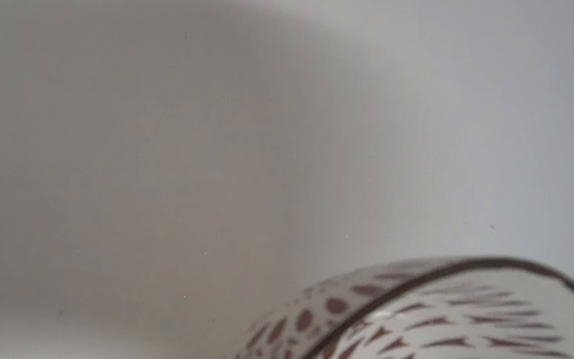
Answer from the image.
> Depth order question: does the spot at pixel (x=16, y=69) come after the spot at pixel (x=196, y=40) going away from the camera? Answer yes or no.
no
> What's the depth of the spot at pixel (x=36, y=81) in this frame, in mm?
122
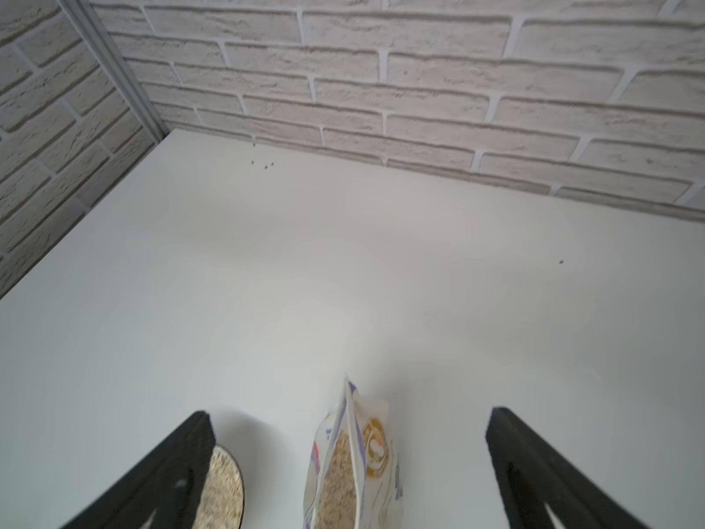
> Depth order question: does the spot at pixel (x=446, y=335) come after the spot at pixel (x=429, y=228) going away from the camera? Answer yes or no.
no
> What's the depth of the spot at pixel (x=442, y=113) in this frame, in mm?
484
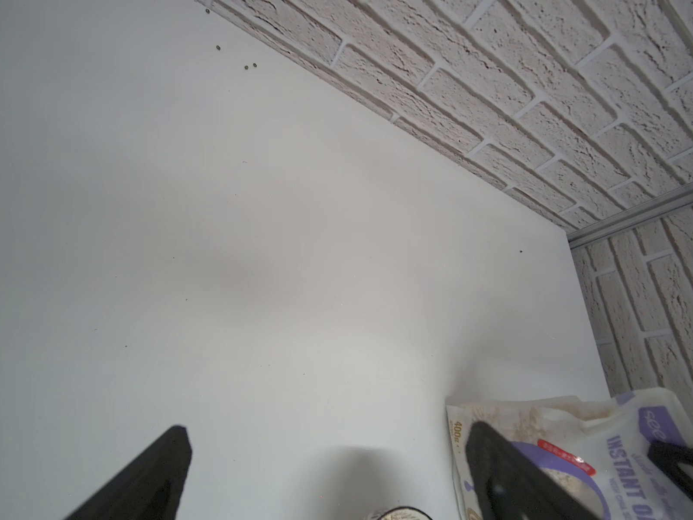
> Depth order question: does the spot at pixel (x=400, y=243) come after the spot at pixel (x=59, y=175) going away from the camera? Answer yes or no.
yes
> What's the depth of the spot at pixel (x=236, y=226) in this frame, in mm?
305
